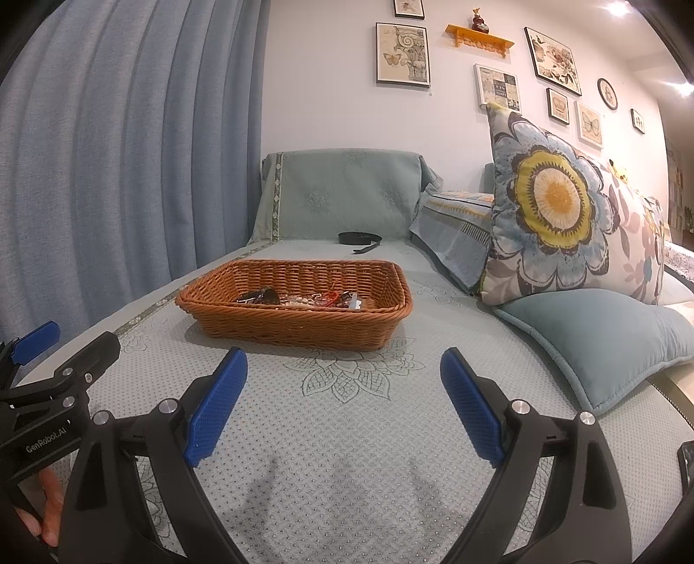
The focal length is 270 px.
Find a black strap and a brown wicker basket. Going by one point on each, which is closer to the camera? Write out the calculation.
Black strap: at (352, 237), depth: about 108.5 cm
Brown wicker basket: at (379, 283), depth: about 41.9 cm
Compare the depths: 41.9 < 108.5
Closer: brown wicker basket
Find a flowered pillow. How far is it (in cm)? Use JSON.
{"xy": [569, 226], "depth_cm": 31.8}
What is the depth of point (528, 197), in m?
0.344
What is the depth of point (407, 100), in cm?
117.4
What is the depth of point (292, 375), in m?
0.255
